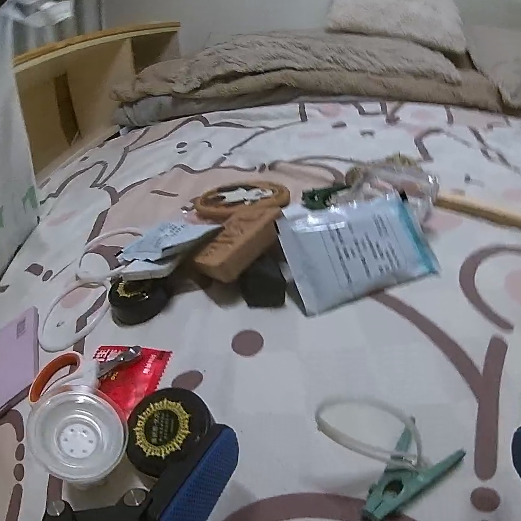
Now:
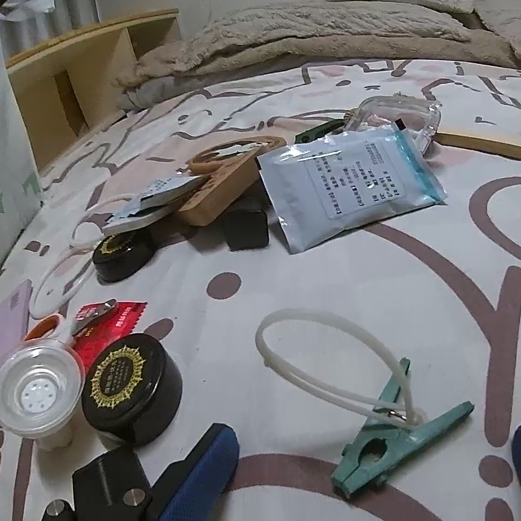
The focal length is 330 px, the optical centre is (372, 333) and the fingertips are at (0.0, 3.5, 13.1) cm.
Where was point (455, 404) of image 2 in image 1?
[452, 452]
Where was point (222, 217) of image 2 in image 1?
[242, 276]
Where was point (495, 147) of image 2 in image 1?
[483, 212]
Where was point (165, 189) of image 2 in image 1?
[183, 238]
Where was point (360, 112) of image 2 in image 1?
[364, 174]
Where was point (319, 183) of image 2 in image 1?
[333, 254]
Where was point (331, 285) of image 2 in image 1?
[346, 350]
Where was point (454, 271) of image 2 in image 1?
[447, 340]
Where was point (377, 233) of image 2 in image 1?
[382, 301]
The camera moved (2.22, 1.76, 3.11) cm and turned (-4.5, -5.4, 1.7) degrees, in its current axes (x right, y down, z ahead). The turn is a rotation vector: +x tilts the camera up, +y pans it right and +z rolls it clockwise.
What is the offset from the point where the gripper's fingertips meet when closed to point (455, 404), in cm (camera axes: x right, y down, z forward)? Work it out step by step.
Match in image 1: (452, 452)
Lens distortion: too large to triangulate
Estimated depth ≈ 11.3 cm
Right of the camera = (x − centre x) × depth ÷ focal length = (455 − 372) × 11.3 ÷ 330 = 2.8 cm
Down from the camera = (y − centre y) × depth ÷ focal length = (404 − 333) × 11.3 ÷ 330 = 2.4 cm
Offset = (right, down, depth) − fingertips = (2.8, 2.4, 11.3) − (0.0, 3.5, 13.1) = (2.8, -1.1, -1.8) cm
Is that point where the fingertips would close? maybe
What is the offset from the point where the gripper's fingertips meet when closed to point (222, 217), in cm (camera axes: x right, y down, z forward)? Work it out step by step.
Match in image 1: (242, 276)
Lens distortion: too large to triangulate
Estimated depth ≈ 17.0 cm
Right of the camera ≈ -8.8 cm
Down from the camera ≈ -6.8 cm
Offset = (right, down, depth) − fingertips = (-8.8, -6.8, 17.0) − (0.0, 3.5, 13.1) = (-8.8, -10.3, 3.9) cm
Is that point where the fingertips would close? no
